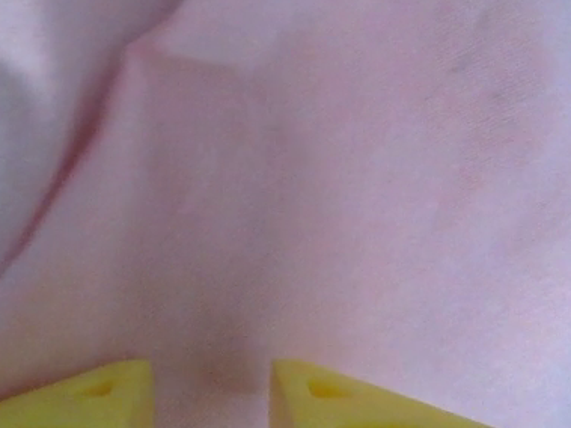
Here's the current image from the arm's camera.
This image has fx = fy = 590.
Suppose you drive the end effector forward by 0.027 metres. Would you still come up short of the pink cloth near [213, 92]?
Nope

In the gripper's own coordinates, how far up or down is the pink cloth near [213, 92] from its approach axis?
0.044 metres up

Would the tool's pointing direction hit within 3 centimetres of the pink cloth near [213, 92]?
Nope

